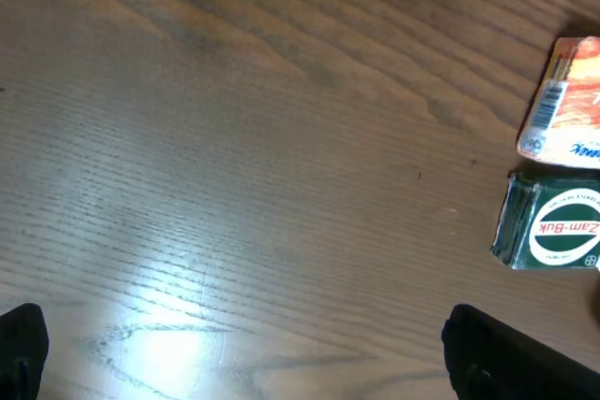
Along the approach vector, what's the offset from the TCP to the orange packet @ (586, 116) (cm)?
16.0 cm.

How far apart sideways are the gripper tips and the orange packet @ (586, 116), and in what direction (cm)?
20.5 cm right.

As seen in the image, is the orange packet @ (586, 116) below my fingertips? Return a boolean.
False.

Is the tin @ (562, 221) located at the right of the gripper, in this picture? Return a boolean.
True

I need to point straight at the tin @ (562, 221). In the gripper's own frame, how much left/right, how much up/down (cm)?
21.1 cm right, then 6.4 cm down.

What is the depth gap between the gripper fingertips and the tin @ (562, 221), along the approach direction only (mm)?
155 mm.

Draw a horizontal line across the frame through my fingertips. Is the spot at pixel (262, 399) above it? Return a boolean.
False.

